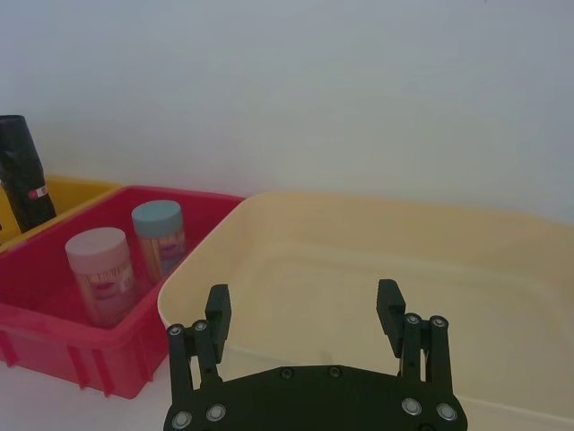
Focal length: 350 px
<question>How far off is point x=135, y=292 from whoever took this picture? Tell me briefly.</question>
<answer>Point x=135, y=292 is at a depth of 34.1 centimeters.</answer>
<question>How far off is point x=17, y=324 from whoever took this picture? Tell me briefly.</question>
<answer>Point x=17, y=324 is at a depth of 23.9 centimeters.</answer>
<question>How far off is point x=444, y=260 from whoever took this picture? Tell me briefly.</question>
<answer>Point x=444, y=260 is at a depth of 38.7 centimeters.</answer>
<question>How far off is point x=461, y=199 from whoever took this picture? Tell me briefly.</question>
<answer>Point x=461, y=199 is at a depth of 37.2 centimeters.</answer>
